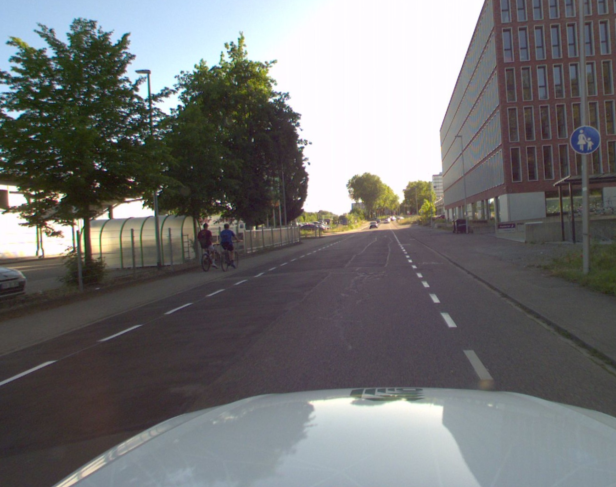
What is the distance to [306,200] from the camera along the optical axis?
5438 centimetres

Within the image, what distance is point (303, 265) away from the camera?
16733 millimetres

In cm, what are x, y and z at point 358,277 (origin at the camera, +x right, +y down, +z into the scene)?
(144, 91, 1207)

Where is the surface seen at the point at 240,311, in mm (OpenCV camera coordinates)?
(-1114, 1185, 8335)

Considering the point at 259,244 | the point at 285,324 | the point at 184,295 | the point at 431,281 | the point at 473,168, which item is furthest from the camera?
the point at 473,168

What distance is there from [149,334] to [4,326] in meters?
4.04

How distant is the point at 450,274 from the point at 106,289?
957 centimetres

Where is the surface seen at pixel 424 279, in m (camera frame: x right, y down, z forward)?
(3.03, 0.90, 11.03)

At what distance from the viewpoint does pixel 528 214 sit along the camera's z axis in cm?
3507

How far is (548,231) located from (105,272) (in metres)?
19.9

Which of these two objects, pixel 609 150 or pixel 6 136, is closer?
pixel 6 136

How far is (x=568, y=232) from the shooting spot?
21407 mm

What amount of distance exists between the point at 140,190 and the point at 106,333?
23.0ft

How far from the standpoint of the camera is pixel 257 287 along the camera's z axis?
11881 millimetres

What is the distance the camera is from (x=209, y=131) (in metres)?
22.1

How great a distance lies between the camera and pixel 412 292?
9118 millimetres

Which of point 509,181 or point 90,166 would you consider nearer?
point 90,166

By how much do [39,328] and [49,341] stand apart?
149 cm

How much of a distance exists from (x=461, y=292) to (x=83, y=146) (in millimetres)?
9641

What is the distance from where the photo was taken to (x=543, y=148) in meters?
34.5

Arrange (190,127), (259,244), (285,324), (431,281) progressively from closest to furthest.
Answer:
(285,324)
(431,281)
(190,127)
(259,244)

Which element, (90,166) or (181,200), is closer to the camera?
(90,166)

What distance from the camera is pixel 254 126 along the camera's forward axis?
2592 centimetres
